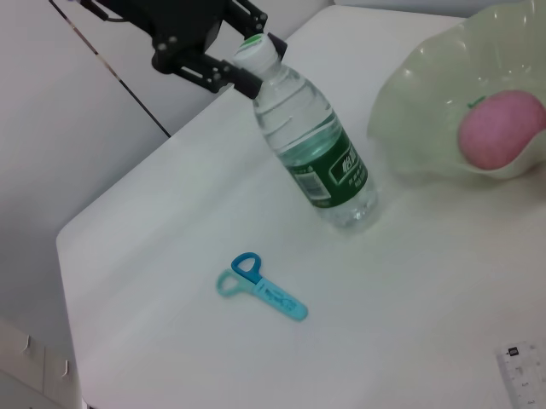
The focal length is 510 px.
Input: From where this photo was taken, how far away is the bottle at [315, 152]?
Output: Around 15.9 inches
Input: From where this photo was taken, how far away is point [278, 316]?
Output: Around 17.6 inches
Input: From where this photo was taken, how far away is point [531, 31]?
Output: Around 18.5 inches
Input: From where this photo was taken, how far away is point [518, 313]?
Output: Around 13.3 inches
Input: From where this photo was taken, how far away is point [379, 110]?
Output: Around 18.9 inches
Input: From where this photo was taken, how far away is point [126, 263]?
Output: Around 25.4 inches
